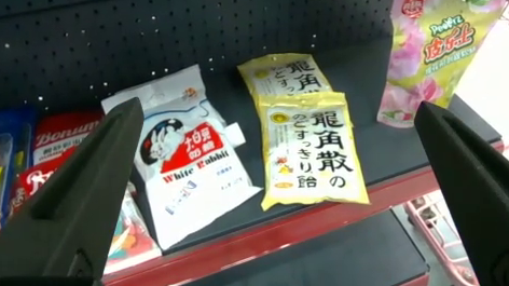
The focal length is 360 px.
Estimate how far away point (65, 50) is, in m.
0.482
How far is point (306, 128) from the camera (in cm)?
49.1
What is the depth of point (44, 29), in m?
0.454
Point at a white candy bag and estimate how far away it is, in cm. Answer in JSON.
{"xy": [194, 175], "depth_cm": 43.0}
